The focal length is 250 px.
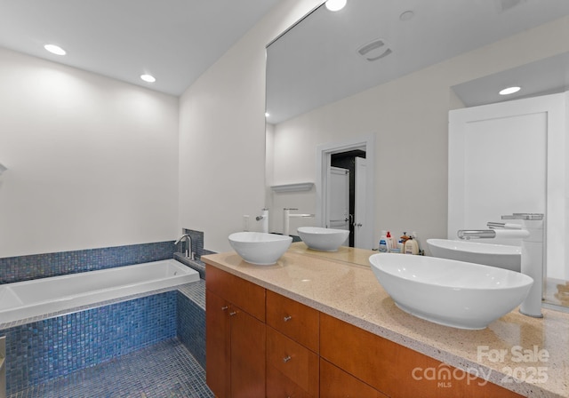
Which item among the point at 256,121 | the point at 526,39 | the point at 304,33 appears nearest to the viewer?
the point at 526,39

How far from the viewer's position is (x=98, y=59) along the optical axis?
2.55m

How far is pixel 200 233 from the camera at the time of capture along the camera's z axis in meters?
2.93

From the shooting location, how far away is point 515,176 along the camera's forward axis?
95cm

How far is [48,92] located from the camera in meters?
2.56

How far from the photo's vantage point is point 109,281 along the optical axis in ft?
9.16

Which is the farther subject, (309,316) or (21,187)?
(21,187)

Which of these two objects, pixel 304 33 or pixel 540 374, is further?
pixel 304 33

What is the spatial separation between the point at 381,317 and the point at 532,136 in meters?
0.87

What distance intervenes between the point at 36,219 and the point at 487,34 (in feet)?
12.3

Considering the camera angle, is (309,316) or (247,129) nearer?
(309,316)

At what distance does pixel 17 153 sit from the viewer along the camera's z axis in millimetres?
2422

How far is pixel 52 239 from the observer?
2.58 m

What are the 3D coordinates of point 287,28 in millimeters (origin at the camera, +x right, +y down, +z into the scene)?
(23, -1239, 1806)

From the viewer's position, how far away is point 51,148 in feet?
8.46

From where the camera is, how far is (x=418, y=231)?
47.2 inches

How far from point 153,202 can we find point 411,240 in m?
3.08

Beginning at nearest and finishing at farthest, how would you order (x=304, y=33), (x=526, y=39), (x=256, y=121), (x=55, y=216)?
(x=526, y=39) → (x=304, y=33) → (x=256, y=121) → (x=55, y=216)

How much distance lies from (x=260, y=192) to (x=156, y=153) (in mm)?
1992

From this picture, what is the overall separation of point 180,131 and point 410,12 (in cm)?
297

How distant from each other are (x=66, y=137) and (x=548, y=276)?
12.6 feet

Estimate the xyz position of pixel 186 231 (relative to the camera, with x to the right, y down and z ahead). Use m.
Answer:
(-1.29, 0.43, 3.26)

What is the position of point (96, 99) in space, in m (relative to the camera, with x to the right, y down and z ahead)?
(-2.14, -1.14, 2.82)
